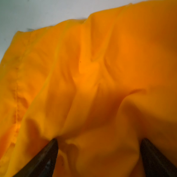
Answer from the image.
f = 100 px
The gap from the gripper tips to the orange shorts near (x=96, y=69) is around 0.066 metres.
